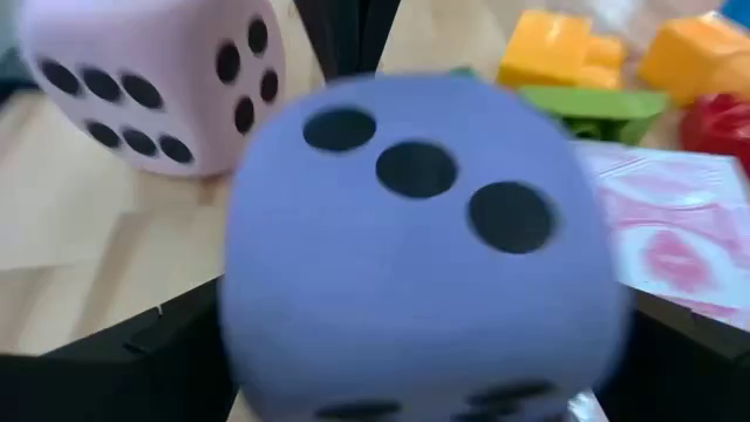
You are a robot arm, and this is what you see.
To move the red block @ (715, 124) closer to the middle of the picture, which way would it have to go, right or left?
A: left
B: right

A

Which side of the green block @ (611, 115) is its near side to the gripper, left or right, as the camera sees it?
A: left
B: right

A

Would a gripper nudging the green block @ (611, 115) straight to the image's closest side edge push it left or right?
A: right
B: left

A

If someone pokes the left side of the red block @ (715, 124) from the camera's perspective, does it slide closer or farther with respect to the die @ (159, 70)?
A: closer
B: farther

B

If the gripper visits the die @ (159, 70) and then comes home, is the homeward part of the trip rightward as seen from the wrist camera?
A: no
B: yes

B

